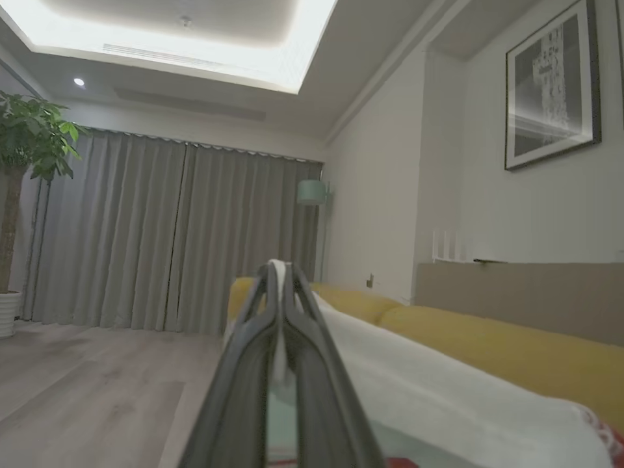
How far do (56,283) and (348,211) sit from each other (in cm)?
291.0

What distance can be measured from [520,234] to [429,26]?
4.206 feet

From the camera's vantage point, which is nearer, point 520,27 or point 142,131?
point 520,27

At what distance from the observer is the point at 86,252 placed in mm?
2941

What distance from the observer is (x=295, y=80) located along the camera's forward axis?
8.993 feet

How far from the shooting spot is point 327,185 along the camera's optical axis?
3.47 meters

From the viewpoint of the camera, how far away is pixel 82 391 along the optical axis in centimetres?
151.1

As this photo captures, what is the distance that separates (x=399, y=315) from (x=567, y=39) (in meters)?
1.31

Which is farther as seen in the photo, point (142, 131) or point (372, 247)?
point (142, 131)

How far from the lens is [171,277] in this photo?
3.14 meters

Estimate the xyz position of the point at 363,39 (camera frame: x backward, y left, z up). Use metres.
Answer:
(-2.181, -0.334, 1.295)

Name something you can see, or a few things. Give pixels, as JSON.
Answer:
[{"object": "garment", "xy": [420, 384]}]

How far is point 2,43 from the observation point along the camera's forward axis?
2179mm

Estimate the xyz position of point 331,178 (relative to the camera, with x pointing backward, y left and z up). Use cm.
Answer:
(-337.6, -19.8, 57.9)

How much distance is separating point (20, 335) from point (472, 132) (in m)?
3.54

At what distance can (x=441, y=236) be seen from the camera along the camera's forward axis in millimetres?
1778

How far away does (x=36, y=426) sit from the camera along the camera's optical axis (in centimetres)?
113.6

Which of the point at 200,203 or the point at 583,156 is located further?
the point at 200,203
